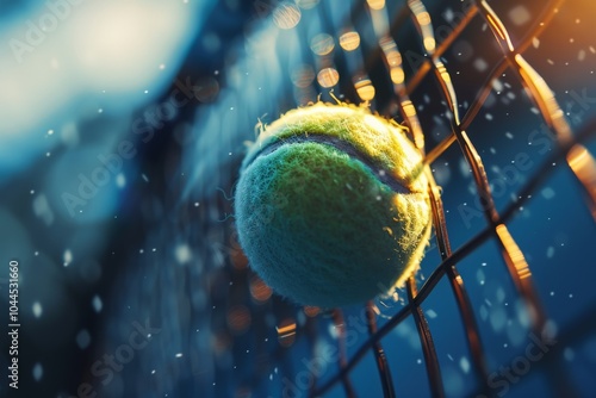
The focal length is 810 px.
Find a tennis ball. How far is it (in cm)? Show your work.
Position in the image: (333, 205)
Edges: (321, 103), (342, 305)
Span in pixels = sqrt((342 - 321)**2 + (305 - 103)**2) = 203 px
Real span ~ 6.7 cm
Depth = focal length * real span / span in pixels = 810 * 6.7 / 203 = 26.7 cm
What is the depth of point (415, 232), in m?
0.27
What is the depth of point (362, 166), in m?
0.27
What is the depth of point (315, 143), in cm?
27.1
